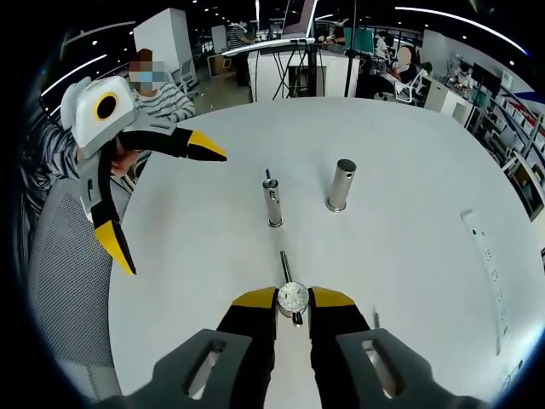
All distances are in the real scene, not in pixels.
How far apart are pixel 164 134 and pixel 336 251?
226mm

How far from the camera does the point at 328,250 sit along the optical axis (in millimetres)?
185

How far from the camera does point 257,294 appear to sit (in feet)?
0.323

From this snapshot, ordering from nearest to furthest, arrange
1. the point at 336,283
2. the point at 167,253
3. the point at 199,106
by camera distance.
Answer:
the point at 336,283 → the point at 167,253 → the point at 199,106

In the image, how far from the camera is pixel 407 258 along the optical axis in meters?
0.171

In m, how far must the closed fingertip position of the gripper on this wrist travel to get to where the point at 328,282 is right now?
0.058

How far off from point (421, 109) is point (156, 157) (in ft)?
2.846

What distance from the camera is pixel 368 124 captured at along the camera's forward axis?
0.346 metres

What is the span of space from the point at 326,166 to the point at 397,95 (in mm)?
2187

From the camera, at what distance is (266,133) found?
0.325m

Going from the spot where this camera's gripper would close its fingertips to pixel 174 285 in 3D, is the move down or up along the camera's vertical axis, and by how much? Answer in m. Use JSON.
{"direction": "down", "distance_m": 0.026}

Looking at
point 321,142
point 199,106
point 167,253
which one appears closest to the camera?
point 167,253

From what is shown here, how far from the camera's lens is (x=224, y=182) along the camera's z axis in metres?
0.251

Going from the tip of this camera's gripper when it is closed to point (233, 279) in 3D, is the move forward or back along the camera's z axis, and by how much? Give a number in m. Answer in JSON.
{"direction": "forward", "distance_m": 0.045}

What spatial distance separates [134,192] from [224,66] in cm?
477.6

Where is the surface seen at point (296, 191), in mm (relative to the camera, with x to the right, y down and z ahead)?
(17, -23, 235)

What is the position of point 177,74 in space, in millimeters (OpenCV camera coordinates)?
(-1825, -2294, 2034)

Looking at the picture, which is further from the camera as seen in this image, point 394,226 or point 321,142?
point 321,142

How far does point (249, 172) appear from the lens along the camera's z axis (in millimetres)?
261

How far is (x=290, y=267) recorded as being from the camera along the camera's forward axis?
0.581ft

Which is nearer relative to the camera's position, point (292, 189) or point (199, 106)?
point (292, 189)

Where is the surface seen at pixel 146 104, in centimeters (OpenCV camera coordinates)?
(-68.4, -51.6, 58.1)

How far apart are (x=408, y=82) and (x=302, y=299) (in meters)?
2.462

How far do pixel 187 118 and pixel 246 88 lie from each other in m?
2.556

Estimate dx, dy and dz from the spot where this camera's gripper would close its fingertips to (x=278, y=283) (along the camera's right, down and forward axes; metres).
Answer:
(-0.009, 0.012, 0.042)

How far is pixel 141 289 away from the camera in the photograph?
0.513ft

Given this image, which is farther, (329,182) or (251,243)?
(329,182)
